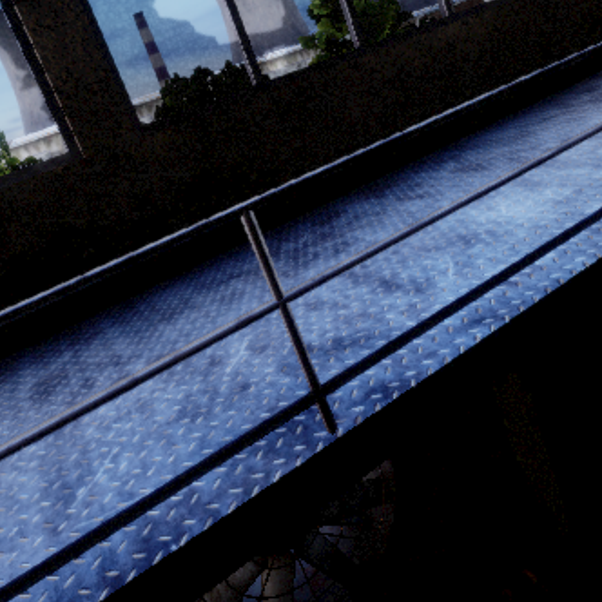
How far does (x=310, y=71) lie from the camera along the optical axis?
4082 mm

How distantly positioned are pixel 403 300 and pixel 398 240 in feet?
2.16

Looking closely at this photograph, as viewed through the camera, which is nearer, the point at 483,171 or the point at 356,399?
the point at 356,399

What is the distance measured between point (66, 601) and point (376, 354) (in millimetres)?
934

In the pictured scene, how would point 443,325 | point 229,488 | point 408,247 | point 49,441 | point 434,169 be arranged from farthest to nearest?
point 434,169 > point 408,247 > point 49,441 > point 443,325 > point 229,488

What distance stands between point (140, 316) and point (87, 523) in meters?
1.73

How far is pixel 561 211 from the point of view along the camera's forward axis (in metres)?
2.46

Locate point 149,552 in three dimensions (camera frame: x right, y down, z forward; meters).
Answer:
(-0.35, 0.58, 1.49)

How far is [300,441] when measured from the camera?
5.43ft

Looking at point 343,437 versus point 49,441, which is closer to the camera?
point 343,437

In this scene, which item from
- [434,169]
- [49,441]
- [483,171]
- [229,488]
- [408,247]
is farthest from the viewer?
[434,169]

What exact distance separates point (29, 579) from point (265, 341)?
1.18 m

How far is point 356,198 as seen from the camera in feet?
13.3

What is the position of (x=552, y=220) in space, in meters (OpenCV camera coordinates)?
(1.07, -0.35, 2.40)

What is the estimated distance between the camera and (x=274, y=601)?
4.68 m

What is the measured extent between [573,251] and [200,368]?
1479mm

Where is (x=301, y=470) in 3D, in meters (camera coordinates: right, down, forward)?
(0.01, 0.43, 1.57)

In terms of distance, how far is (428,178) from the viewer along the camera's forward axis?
151 inches

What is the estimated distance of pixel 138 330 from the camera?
10.1 ft

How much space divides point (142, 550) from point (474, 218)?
2.03 m

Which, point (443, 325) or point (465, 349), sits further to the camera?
point (443, 325)

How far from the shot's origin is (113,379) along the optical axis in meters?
2.59

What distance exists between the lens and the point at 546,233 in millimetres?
2305
